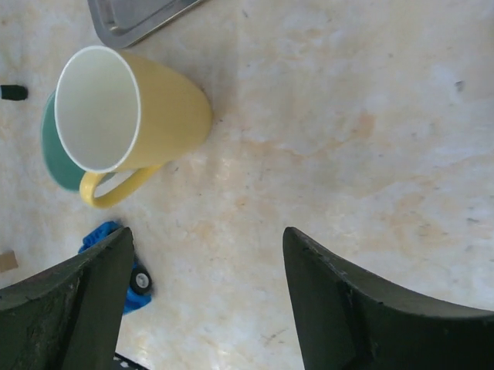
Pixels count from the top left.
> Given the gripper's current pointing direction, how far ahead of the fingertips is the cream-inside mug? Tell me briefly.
0.129 meters along the approach axis.
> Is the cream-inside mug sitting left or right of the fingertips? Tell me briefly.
Easy: left.
